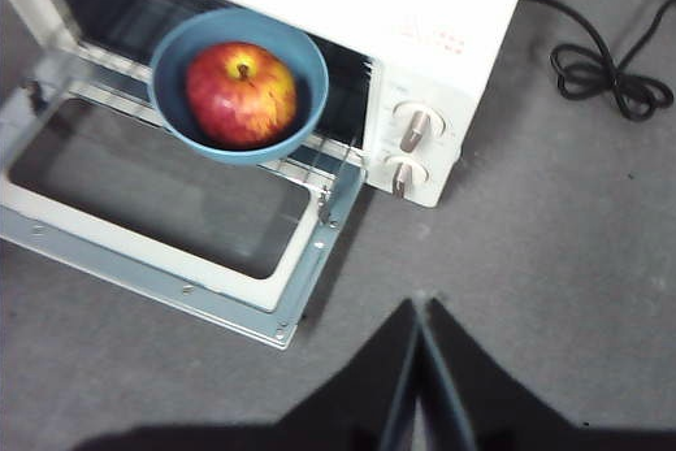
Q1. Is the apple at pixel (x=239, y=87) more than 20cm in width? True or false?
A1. false

